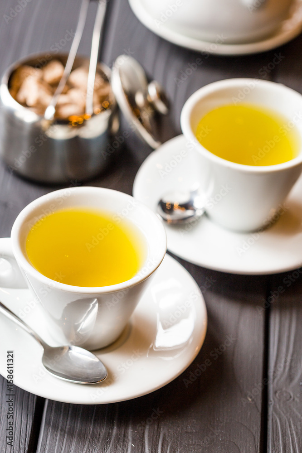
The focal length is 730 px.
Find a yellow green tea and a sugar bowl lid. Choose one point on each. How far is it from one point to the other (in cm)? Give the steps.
Yellow green tea: pixel (85, 248), depth ≈ 43.9 cm
Sugar bowl lid: pixel (138, 98), depth ≈ 58.1 cm
Gap in the image plane ≈ 11.8 cm
Depth gap = 58.1 - 43.9 = 14.2 cm
Distance = sqrt(gap in the image plane^2 + depth gap^2) = sqrt(11.8^2 + 14.2^2) = 18.5 cm
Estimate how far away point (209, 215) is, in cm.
52.5
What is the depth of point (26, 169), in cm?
53.0
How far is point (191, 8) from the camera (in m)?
0.596
